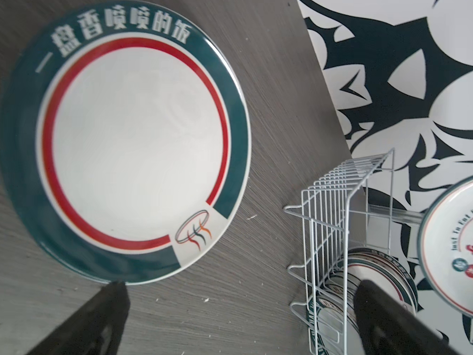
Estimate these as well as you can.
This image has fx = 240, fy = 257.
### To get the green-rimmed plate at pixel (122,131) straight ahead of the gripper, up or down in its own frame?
Up.

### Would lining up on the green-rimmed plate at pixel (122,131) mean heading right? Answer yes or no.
No.

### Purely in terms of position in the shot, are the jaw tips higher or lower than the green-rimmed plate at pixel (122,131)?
Lower.

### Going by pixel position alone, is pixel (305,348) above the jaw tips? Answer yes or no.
No.

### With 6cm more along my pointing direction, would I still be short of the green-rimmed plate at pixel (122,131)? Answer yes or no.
Yes.

